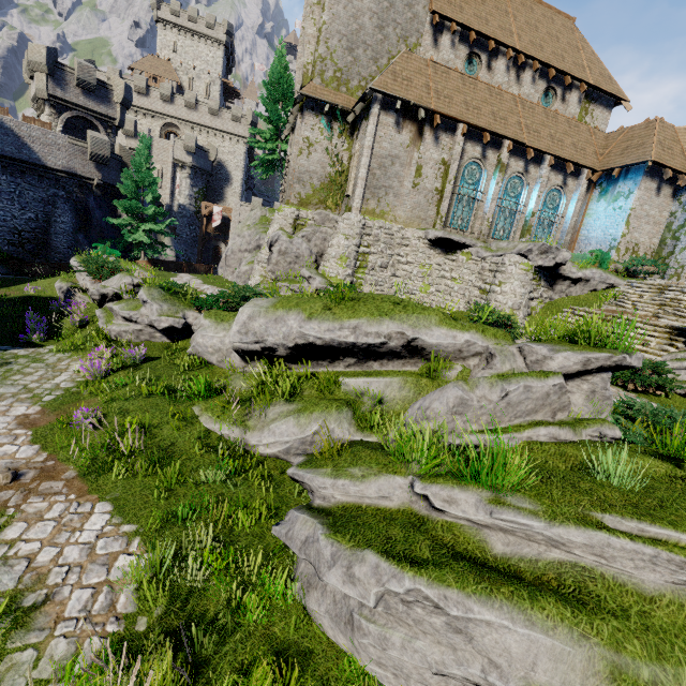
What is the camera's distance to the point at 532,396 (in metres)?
5.58

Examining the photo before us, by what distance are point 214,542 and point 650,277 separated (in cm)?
2647

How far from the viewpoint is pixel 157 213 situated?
27047 mm

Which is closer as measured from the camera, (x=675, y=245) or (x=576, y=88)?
(x=675, y=245)

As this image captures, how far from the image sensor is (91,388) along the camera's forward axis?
8.83m

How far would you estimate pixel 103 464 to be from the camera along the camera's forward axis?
6570 mm

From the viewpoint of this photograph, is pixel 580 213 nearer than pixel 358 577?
No

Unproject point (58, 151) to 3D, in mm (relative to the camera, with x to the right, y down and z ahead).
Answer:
(-21676, -14573, 26125)

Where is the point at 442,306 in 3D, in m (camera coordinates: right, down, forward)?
(5.26, -1.96, 18.20)

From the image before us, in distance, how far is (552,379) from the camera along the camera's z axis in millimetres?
5660

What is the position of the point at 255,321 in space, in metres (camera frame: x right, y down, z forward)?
(-2.40, -0.60, 9.44)

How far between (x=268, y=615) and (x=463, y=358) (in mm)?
6202

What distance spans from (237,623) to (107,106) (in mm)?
40885

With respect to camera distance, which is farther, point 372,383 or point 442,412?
point 372,383

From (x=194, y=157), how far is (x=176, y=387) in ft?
153

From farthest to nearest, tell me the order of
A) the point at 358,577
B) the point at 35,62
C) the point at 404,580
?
the point at 35,62 → the point at 358,577 → the point at 404,580

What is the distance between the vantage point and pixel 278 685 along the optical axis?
3.69m

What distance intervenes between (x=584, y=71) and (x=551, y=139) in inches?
297

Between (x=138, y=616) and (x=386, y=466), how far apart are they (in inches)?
142

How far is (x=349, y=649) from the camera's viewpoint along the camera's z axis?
3.98 meters

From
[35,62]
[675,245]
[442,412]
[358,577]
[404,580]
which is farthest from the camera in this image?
[35,62]

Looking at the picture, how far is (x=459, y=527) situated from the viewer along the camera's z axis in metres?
4.04

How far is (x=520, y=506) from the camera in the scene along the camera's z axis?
3729 millimetres
